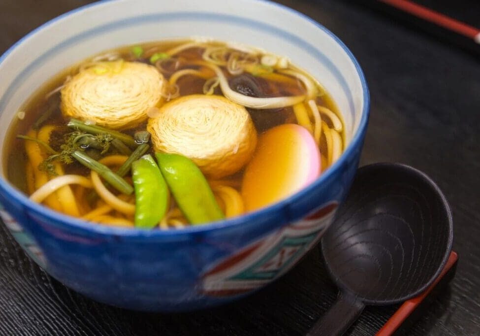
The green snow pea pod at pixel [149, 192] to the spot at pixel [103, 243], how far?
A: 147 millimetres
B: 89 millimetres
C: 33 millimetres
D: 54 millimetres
D
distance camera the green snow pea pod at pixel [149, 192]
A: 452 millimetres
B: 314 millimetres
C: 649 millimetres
B
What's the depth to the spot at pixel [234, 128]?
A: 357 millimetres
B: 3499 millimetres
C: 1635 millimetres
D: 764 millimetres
A
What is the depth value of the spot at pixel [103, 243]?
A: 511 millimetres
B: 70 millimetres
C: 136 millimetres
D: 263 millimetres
D
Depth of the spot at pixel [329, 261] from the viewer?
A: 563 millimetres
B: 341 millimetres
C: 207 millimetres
B
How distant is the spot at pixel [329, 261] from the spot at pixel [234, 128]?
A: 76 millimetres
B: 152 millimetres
A
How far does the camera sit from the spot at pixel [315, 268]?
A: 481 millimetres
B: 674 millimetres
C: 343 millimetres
C
